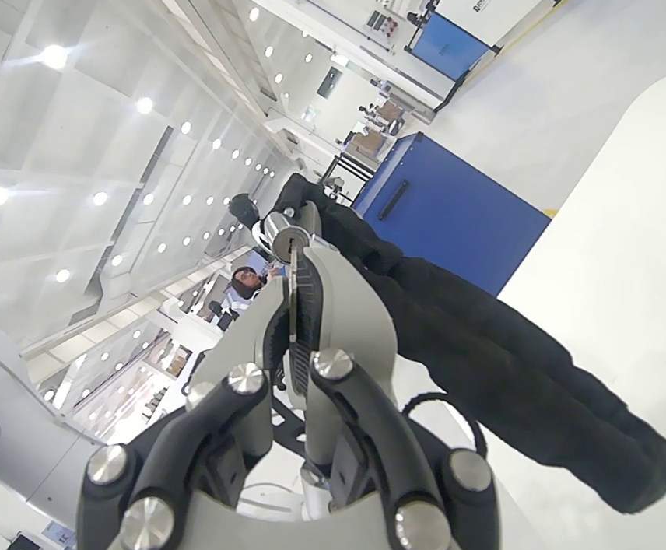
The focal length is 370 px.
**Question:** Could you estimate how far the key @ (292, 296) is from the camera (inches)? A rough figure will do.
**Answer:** about 5 in

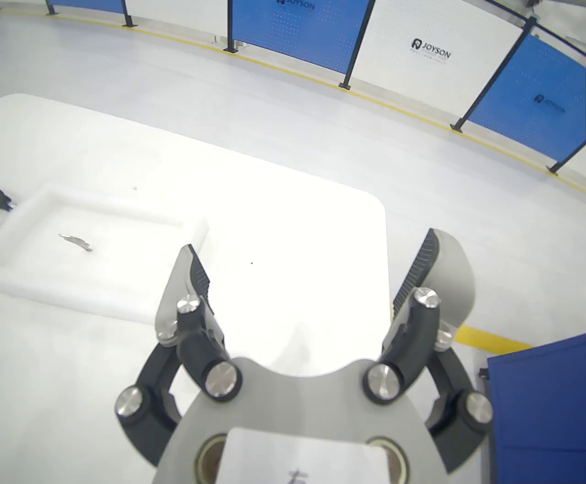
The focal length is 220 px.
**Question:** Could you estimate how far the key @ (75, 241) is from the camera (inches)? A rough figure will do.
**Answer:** about 11 in

